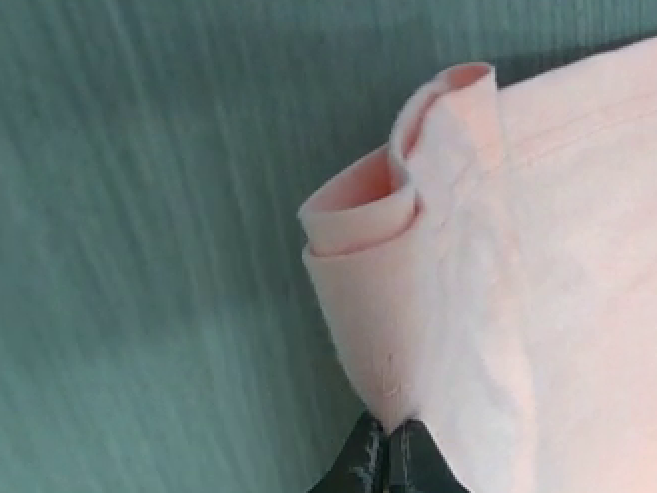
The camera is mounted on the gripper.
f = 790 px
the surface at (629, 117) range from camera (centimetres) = 26
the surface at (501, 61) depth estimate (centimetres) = 24
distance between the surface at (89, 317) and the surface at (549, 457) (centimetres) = 17
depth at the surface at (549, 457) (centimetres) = 28
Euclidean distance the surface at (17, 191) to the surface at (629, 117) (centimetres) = 19
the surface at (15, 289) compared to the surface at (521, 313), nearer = surface at (15, 289)
